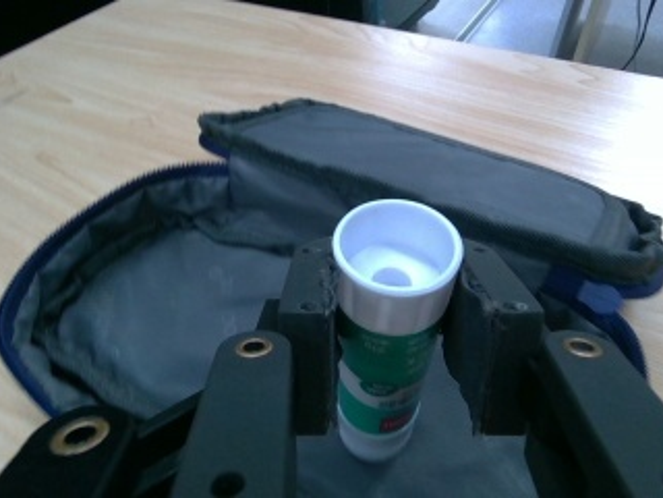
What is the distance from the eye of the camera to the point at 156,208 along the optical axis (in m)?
0.219

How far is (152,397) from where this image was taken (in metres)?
0.168

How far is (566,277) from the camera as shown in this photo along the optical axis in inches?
5.95

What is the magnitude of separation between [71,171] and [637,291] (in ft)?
1.017

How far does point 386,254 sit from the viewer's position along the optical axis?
0.098 m

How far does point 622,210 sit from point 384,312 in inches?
6.07

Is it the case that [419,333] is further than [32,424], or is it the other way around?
[32,424]

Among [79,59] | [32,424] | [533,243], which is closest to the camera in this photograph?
[533,243]

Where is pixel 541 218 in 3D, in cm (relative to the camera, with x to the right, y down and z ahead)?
(8.0, -1.1, 16.6)

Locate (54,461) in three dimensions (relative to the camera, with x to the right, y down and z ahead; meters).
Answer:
(-0.032, 0.025, 0.054)

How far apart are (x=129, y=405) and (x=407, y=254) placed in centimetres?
12.4

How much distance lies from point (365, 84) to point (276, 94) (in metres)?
0.064

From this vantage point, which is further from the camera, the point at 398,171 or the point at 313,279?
the point at 398,171

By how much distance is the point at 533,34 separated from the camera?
161.6 centimetres

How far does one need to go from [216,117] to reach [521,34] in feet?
5.715

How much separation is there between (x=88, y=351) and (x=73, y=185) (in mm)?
142

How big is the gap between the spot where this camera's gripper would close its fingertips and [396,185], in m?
0.072

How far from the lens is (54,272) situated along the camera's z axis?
0.184 m

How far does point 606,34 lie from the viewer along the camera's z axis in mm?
1549

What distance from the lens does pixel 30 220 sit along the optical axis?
263 millimetres

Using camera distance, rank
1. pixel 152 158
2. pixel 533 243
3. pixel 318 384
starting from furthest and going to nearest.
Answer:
1. pixel 152 158
2. pixel 533 243
3. pixel 318 384

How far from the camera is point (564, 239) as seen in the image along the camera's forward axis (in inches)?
5.81

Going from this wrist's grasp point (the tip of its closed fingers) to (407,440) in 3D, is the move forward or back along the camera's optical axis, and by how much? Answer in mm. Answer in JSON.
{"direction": "forward", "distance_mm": 40}

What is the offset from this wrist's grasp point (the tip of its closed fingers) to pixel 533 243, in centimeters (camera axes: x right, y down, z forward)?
(5.6, -0.8, 4.0)

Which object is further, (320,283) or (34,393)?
(34,393)

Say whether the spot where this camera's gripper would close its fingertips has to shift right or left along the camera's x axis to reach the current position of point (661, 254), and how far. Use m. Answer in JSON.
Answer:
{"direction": "right", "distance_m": 0.099}

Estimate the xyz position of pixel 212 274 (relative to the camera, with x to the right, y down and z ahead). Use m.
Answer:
(-0.055, 0.012, 0.211)
